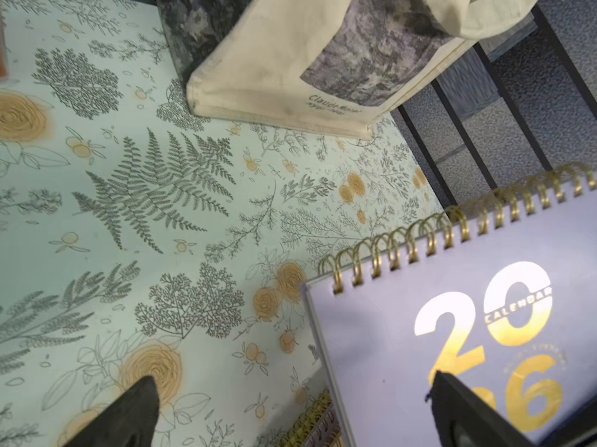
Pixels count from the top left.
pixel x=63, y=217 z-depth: 7.9 inches.
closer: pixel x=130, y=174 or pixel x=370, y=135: Pixel x=130, y=174.
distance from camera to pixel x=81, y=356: 7.2 inches.
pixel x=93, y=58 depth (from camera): 9.9 inches.
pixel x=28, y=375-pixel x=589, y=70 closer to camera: Pixel x=28, y=375.
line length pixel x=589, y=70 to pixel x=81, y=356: 29.0 inches.
